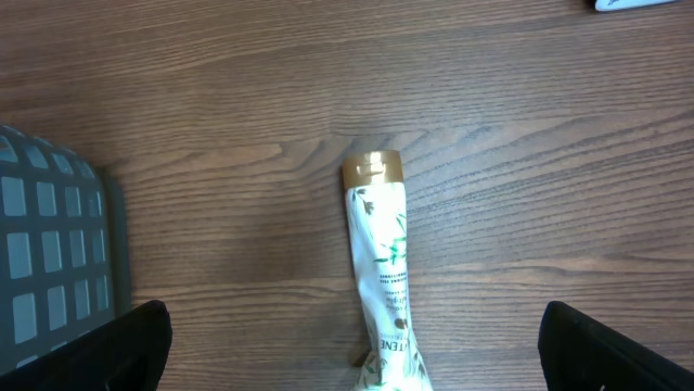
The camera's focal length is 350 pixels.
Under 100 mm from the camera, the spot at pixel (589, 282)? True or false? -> false
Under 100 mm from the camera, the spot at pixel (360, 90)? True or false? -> false
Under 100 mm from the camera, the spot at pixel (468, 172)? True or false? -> false
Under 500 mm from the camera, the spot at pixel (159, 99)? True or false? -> true
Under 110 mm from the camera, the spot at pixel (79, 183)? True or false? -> false
